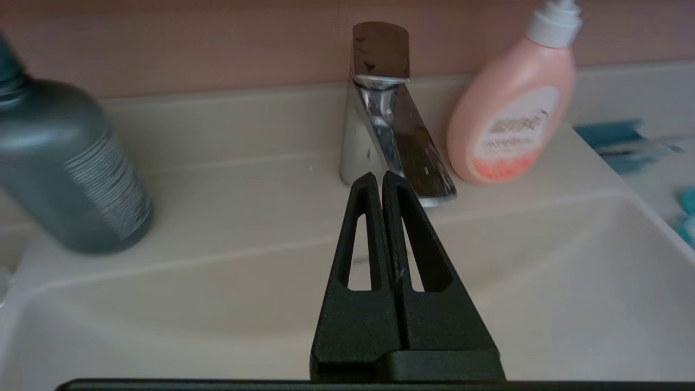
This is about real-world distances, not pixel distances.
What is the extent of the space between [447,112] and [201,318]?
0.320 metres

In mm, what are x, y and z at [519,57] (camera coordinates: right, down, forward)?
(137, -116, 281)

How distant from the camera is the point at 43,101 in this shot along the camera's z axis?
0.206 m

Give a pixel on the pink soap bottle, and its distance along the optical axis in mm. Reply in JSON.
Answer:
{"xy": [513, 114], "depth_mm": 306}

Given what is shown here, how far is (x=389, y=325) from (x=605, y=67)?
459 millimetres

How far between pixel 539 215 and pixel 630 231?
98 millimetres

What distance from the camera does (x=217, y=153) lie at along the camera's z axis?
1.096 ft

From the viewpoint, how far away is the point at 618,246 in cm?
37.9

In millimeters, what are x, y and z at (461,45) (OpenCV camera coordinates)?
(109, -150, 337)

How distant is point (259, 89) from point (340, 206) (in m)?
0.130

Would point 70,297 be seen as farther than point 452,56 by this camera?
No

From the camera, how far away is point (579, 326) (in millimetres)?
376

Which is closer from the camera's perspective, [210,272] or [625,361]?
[210,272]

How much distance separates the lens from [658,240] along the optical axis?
1.150 feet

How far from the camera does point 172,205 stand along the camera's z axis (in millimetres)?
329

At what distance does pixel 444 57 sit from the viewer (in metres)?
0.342

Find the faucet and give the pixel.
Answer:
[380,103]

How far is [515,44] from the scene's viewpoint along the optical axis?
284 mm

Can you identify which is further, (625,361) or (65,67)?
(625,361)
